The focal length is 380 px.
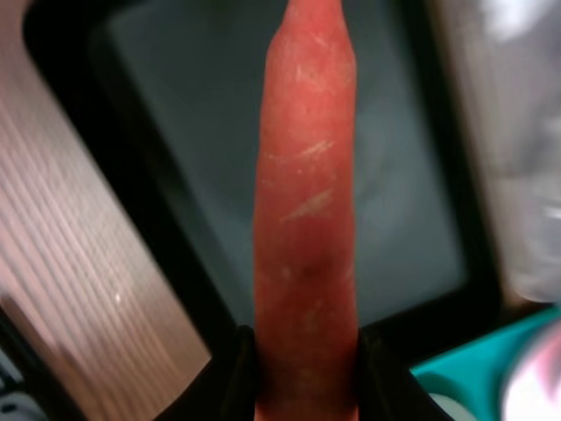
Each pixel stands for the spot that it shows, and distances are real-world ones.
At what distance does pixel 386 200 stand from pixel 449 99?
0.235 ft

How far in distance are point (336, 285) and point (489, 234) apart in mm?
215

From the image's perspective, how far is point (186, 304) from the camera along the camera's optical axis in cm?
25.8

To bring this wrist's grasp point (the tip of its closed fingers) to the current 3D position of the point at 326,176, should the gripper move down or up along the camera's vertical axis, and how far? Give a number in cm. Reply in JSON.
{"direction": "up", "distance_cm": 4.1}

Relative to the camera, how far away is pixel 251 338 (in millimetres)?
87

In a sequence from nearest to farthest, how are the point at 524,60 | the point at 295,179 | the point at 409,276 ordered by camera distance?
the point at 295,179 → the point at 524,60 → the point at 409,276

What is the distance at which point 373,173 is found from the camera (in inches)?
9.33

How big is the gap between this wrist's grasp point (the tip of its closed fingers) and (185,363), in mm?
218

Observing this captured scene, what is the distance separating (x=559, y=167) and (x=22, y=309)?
0.371 m

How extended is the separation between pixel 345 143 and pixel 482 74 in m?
0.182

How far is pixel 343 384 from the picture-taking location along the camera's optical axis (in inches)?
3.29

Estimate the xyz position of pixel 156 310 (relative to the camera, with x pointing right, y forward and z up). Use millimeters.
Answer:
(-86, 269, -69)

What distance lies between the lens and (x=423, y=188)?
24.0 cm

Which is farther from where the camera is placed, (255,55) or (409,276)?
(409,276)

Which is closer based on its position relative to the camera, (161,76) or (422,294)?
(161,76)

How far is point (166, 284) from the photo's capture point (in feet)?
0.862

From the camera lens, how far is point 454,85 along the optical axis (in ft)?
0.717

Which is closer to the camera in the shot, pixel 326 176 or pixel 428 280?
pixel 326 176

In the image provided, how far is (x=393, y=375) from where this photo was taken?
0.067 m

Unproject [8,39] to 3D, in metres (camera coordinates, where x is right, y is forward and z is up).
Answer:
(-0.145, 0.213, 0.092)

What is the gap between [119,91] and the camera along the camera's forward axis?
219 mm

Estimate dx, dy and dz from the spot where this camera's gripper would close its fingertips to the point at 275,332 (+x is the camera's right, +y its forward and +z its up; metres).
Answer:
(-0.007, -0.013, 0.008)

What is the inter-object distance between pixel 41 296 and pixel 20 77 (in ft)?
0.456

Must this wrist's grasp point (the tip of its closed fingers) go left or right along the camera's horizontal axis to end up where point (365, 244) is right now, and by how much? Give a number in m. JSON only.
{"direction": "right", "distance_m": 0.052}

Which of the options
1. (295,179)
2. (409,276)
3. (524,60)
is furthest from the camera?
(409,276)

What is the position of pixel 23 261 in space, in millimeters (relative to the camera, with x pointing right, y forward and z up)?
(-165, 255, -33)

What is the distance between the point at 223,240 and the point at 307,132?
181mm
